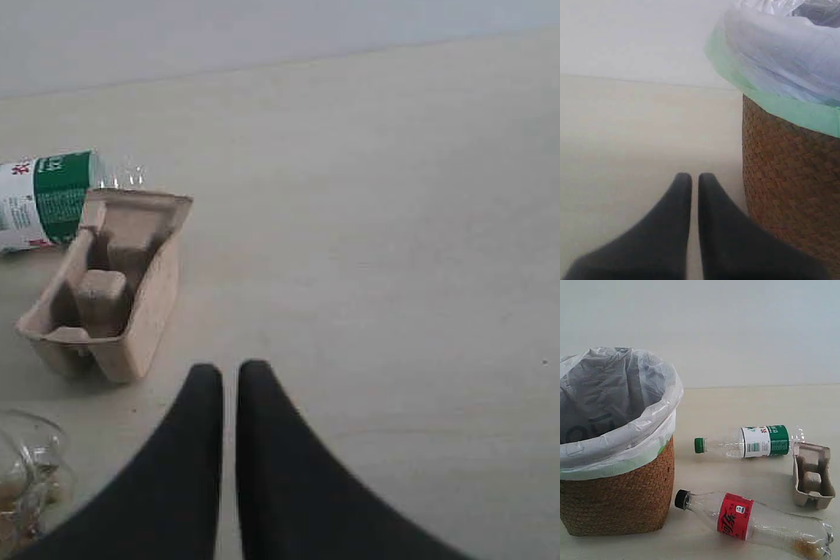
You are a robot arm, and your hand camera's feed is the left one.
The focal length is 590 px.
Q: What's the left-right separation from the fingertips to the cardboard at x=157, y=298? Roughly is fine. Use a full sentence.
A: The side offset from the fingertips to the cardboard at x=157, y=298 works out to 4 cm to the left.
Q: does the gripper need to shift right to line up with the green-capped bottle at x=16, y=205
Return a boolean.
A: False
